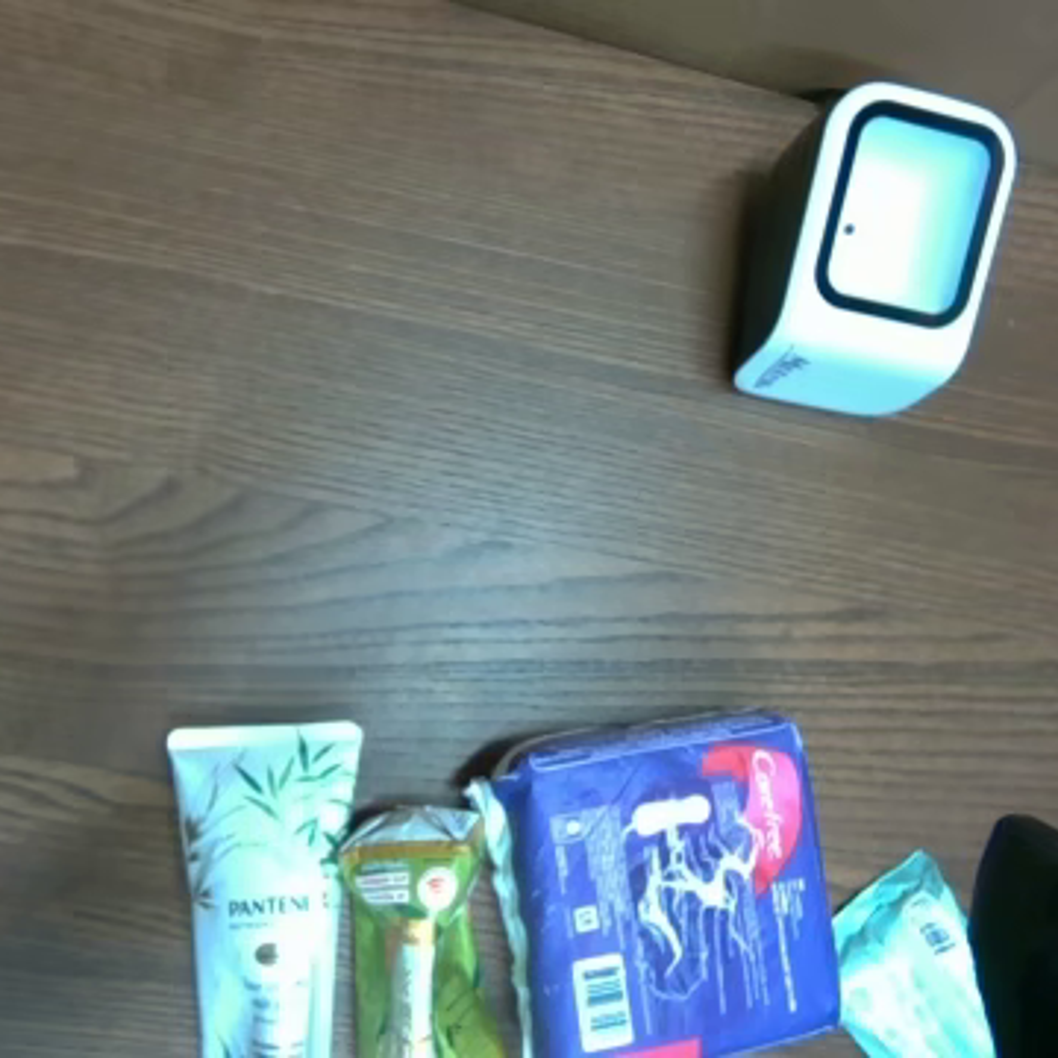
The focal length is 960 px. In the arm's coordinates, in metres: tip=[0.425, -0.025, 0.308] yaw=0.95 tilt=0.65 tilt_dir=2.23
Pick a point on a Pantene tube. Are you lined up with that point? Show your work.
Pantene tube: at (263, 777)
Spot straight below the gripper: (295, 730)
Error right in the image ≈ -0.012 m
Error up in the image ≈ -0.019 m
Image right, in the arm's axes = (cos(yaw), sin(yaw)) = (cos(0.95), sin(0.95)) = (0.582, 0.813)
Image up, in the arm's axes = (-sin(yaw), cos(yaw)) = (-0.813, 0.582)
Move = error right * image right + error up * image up = -0.012 * (0.582, 0.813) + (-0.019) * (-0.813, 0.582) = (0.008, -0.021) m
Target = tip + move = (0.425, -0.025) + (0.008, -0.021) = (0.433, -0.046) m
Length of the move = sqrt(0.008^2 + (-0.021)^2) = 0.022 m
Lined up (within 0.02 m)? 0.022 >= 0.02, so no
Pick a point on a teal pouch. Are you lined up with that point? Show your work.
Teal pouch: at (909, 983)
Spot straight below the gripper: (295, 730)
Error right in the image ≈ 0.268 m
Error up in the image ≈ -0.110 m
Image right, in the arm's axes = (cos(yaw), sin(yaw)) = (cos(0.95), sin(0.95)) = (0.582, 0.813)
Image up, in the arm's axes = (-sin(yaw), cos(yaw)) = (-0.813, 0.582)
Move = error right * image right + error up * image up = 0.268 * (0.582, 0.813) + (-0.110) * (-0.813, 0.582) = (0.245, 0.154) m
Target = tip + move = (0.425, -0.025) + (0.245, 0.154) = (0.670, 0.129) m
Length of the move = sqrt(0.245^2 + 0.154^2) = 0.289 m
Lined up (within 0.02 m)? 0.289 >= 0.02, so no
